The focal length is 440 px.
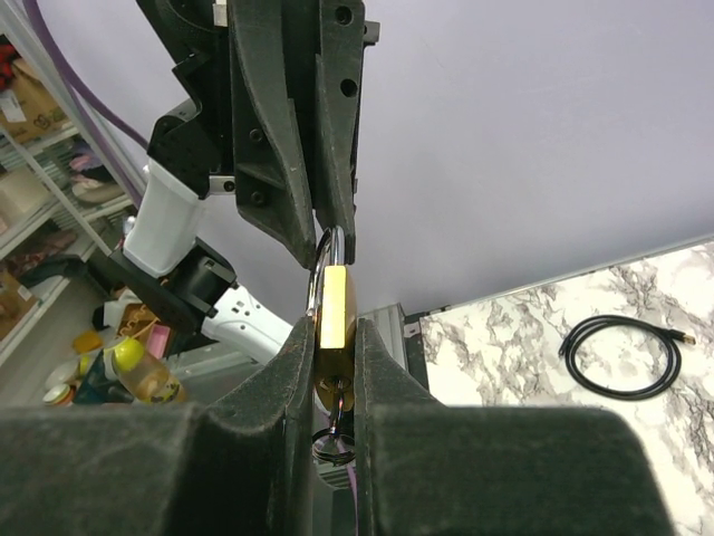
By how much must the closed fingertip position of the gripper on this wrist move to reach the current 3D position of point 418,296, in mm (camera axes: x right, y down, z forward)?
(118, 30, 686)

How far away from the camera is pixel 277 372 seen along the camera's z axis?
0.315ft

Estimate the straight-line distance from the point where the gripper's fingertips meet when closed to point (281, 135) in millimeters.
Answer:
85

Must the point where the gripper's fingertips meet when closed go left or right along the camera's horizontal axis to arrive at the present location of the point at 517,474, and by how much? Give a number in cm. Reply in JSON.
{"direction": "right", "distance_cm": 1.7}

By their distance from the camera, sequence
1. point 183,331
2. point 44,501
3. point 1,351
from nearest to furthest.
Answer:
1. point 44,501
2. point 183,331
3. point 1,351

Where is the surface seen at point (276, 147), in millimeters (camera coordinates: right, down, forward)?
(-34, -50, 178)

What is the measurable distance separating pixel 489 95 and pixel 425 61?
0.341 feet

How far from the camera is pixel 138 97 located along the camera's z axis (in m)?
0.611

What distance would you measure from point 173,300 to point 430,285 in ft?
1.556

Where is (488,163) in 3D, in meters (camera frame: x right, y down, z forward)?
(0.199, -0.166, 0.678)

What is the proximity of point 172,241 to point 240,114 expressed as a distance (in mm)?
273

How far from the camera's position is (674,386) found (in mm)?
547

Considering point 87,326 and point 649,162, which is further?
point 87,326

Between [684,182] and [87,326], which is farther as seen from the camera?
[87,326]

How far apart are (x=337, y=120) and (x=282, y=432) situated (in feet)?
0.486

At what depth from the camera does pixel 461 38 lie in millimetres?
574

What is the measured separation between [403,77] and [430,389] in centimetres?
45.9

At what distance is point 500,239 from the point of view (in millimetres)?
761

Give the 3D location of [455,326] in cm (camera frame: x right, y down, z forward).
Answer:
(16.5, 9.7, 75.8)

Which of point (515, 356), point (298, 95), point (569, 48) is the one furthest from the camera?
point (515, 356)

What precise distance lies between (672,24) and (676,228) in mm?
340

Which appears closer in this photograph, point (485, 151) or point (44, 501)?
point (44, 501)

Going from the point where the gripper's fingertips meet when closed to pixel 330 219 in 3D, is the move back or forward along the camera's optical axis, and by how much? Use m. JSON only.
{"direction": "forward", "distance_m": 0.027}

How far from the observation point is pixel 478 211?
727 millimetres

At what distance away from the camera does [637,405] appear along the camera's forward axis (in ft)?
1.788

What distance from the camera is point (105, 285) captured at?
2602 millimetres

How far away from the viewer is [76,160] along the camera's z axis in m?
2.120
